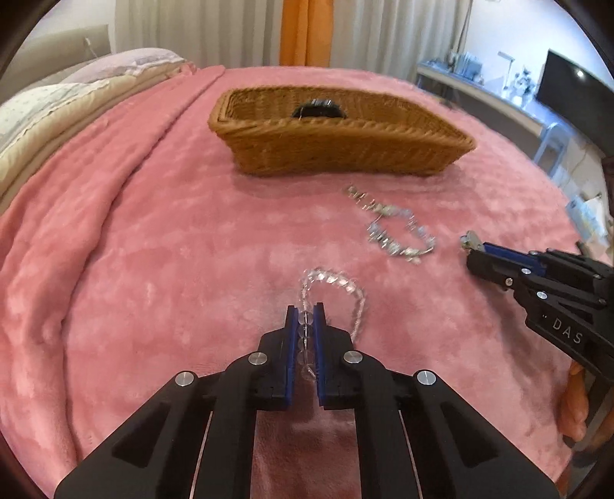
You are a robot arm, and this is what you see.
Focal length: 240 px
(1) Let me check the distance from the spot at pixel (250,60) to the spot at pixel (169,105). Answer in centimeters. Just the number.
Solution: 152.1
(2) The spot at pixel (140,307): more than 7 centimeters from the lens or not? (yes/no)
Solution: yes
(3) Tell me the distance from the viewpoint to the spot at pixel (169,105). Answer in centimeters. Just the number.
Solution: 37.3
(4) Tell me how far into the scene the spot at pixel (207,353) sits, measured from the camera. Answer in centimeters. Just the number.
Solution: 10.3
